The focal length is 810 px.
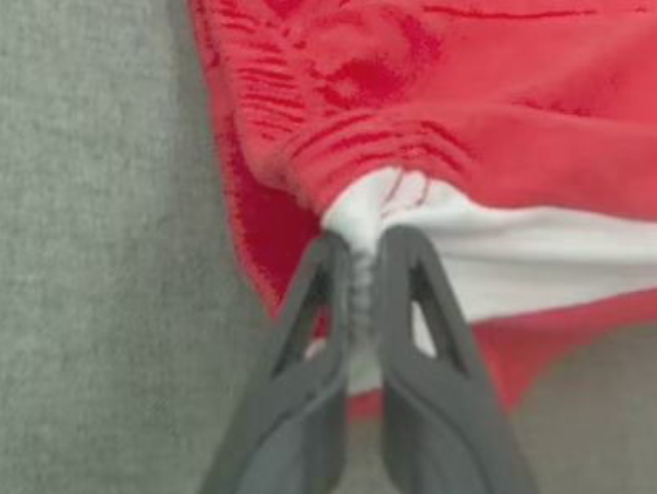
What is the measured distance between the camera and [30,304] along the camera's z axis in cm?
14.0

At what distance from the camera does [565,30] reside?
0.803 feet

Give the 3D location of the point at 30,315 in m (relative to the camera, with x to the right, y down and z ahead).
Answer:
(-0.051, 0.012, 0.139)

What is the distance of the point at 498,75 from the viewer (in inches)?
8.47

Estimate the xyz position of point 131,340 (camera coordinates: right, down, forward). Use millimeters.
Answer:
(-35, 17, 145)

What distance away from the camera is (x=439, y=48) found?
0.692 ft

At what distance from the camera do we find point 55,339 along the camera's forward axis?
0.14m

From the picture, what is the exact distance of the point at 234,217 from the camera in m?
0.16

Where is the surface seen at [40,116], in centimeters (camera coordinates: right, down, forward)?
(-5.5, -2.5, 15.5)

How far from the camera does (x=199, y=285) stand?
15.6 cm

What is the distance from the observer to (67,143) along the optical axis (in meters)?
0.15

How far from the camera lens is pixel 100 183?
0.508 feet

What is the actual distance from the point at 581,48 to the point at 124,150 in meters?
0.15
